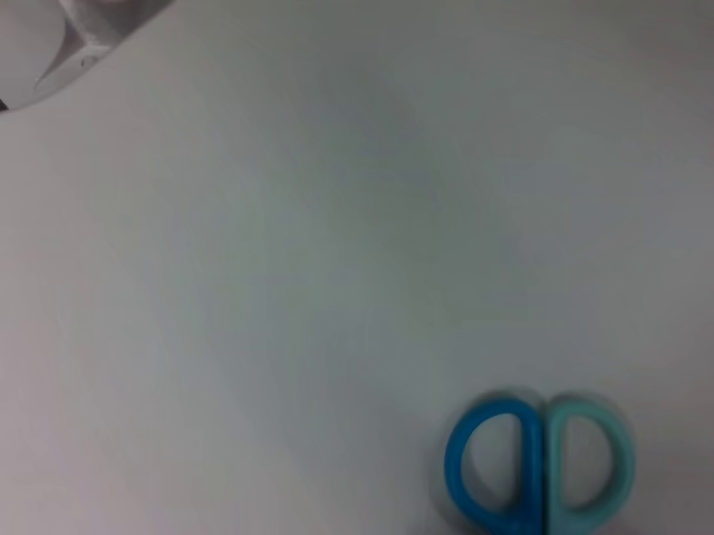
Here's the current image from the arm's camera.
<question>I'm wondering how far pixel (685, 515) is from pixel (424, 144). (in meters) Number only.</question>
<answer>0.129</answer>
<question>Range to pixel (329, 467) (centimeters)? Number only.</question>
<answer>18.5</answer>
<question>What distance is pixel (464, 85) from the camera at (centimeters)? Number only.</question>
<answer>19.5</answer>
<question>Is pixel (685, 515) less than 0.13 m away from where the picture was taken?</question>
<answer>nope</answer>
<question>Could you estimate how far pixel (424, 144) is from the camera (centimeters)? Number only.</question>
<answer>19.3</answer>
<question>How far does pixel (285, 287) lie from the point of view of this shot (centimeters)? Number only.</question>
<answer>18.7</answer>
